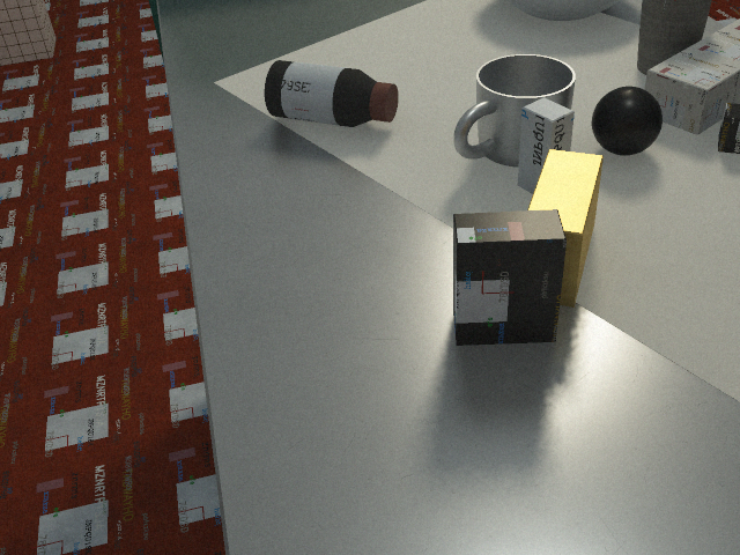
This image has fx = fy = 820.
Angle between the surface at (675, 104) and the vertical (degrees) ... 0
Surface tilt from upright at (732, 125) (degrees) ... 1
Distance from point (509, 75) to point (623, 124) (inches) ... 3.9
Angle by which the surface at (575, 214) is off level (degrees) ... 0
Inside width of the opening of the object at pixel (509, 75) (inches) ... 2.6
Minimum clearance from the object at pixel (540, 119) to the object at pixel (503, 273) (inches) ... 4.4
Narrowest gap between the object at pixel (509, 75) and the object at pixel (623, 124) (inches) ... 0.6
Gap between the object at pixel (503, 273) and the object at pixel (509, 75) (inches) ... 5.6
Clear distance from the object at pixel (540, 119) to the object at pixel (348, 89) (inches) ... 4.8
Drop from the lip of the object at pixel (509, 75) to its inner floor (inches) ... 2.0
